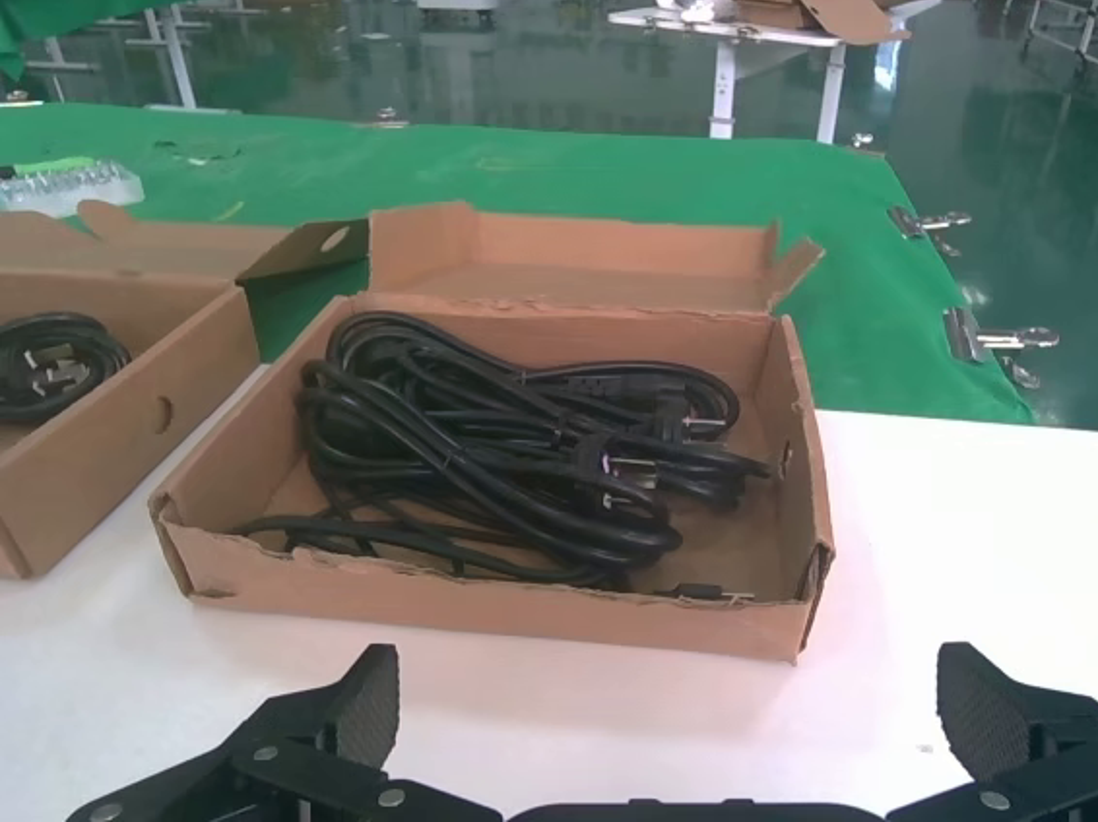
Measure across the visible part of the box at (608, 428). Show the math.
Physical size ≈ 24.1 cm
Edges: (245, 395), (819, 448)
Apparent size = √((819 − 245)² + (448 − 395)²) = 576 px
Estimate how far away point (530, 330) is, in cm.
41.4
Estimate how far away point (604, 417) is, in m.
0.371
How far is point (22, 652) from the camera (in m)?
0.279
